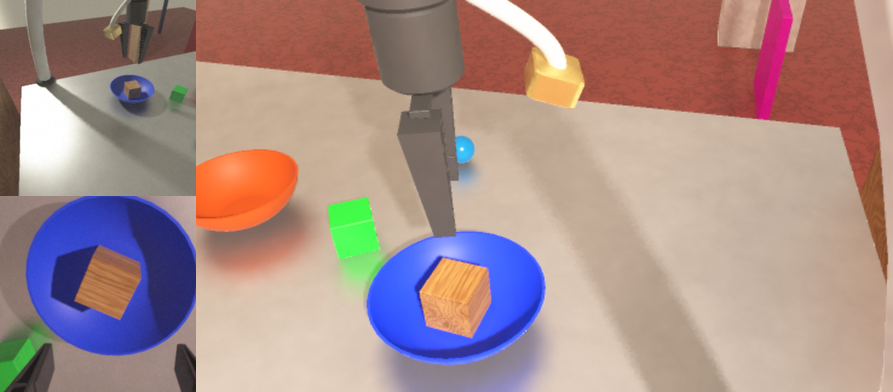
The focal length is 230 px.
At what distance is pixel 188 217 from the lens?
244 millimetres

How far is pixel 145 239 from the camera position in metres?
0.252

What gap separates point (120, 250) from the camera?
265 millimetres

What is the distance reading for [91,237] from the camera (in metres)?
0.263

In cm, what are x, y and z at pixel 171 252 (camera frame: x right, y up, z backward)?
(7.8, 4.4, -24.2)

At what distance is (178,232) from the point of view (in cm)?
21.2

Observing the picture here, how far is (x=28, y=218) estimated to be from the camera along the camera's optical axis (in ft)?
0.882

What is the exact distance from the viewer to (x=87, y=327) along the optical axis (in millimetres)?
291

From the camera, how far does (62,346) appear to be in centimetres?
33.8

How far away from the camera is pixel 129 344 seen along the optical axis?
0.913 feet

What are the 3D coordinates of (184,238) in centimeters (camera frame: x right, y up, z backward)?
(8.1, 5.2, -21.3)

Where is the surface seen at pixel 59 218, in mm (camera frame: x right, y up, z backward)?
(-37, 74, -227)
